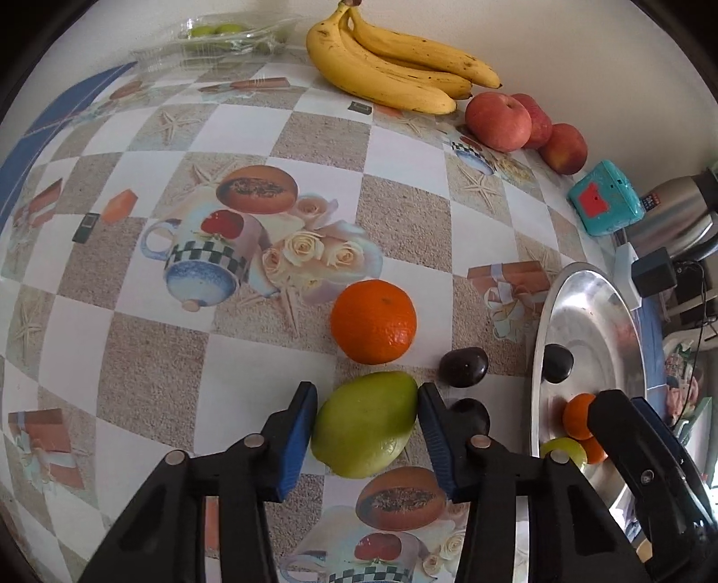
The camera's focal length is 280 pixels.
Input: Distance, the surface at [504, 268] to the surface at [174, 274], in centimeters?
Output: 21.8 cm.
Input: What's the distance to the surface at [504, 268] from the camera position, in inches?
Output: 7.3 in.
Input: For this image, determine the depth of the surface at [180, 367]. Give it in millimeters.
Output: 114 mm.
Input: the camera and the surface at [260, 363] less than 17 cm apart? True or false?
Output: True.
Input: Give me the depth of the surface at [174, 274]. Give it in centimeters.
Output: 12.5 cm.
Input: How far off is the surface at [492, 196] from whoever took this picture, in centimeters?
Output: 20.6 cm.
